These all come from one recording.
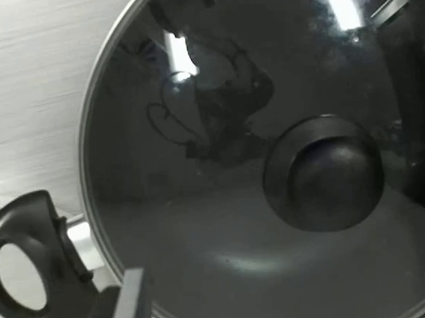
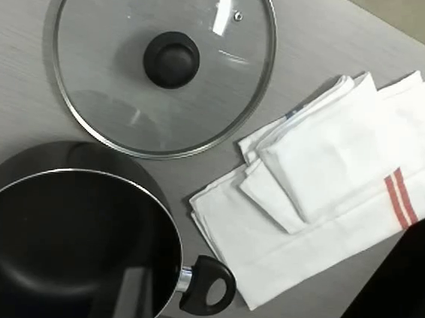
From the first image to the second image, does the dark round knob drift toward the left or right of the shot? left
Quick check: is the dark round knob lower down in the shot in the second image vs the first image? no
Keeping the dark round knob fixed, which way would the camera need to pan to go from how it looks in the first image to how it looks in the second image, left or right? right
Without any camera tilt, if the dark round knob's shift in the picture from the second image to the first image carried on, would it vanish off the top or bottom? bottom
